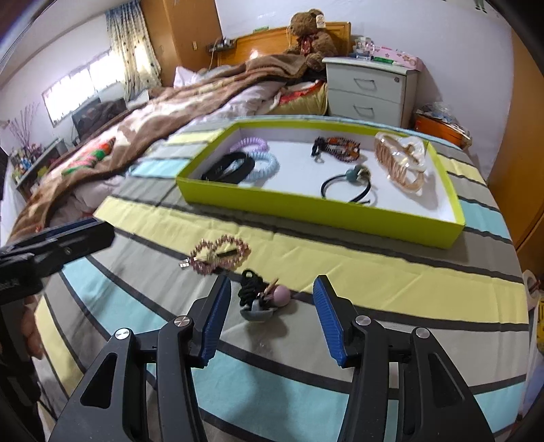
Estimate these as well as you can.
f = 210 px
Q1. depth of the surface at 138,89
A1. 1.776 m

Q2. Compute the depth of the surface at 319,282 in camera coordinates.
A2. 0.111 m

Q3. Is the surface at 122,209 nearer to the point the photo was taken from than the surface at 171,249? True or false?
A3. false

Q4. The surface at 412,182: more than 0.07 m from the lens or not? True or false?
A4. true

